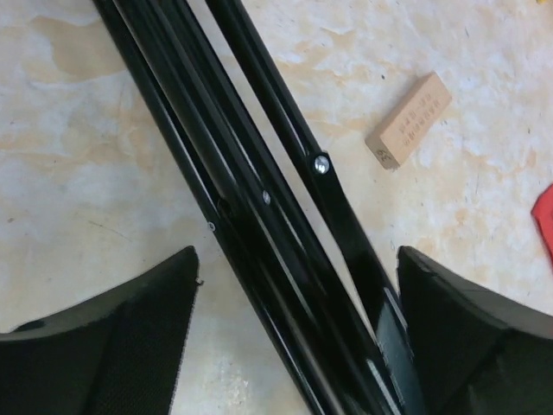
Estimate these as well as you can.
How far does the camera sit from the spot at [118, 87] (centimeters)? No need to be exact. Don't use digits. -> eighteen centimetres
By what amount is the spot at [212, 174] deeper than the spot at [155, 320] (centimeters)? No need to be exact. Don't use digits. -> five centimetres
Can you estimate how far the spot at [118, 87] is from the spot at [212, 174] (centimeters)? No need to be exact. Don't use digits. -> seven centimetres
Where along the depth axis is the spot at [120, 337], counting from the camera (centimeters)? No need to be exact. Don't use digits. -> nine centimetres
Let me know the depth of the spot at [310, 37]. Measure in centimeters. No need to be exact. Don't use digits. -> twenty-three centimetres
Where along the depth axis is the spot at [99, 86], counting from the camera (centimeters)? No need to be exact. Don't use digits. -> eighteen centimetres
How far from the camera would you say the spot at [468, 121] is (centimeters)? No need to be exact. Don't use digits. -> twenty-nine centimetres
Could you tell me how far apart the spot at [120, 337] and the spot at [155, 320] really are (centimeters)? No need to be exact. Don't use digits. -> two centimetres
